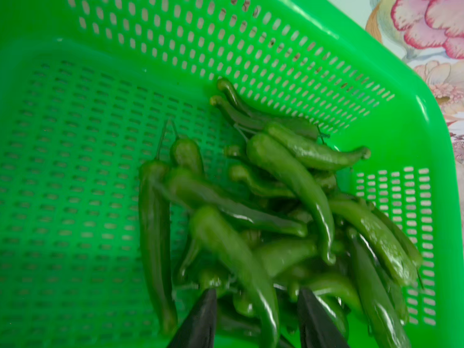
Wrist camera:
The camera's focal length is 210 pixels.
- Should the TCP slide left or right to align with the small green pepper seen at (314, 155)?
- Right
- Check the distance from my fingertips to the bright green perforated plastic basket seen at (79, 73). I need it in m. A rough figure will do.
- About 0.18 m
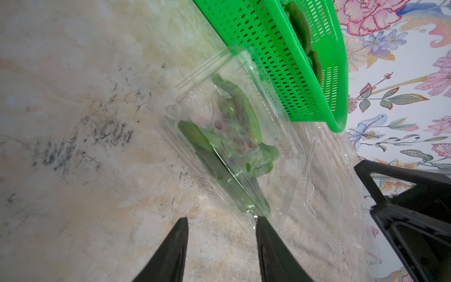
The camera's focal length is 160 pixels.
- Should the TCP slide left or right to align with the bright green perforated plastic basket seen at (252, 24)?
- Right
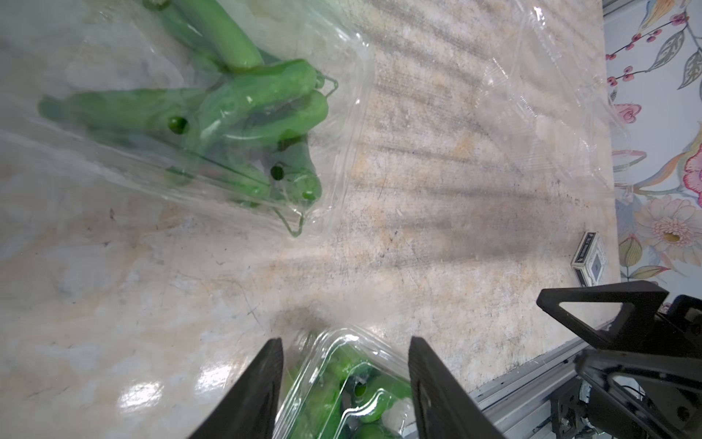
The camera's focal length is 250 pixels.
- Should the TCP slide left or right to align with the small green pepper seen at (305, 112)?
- Left
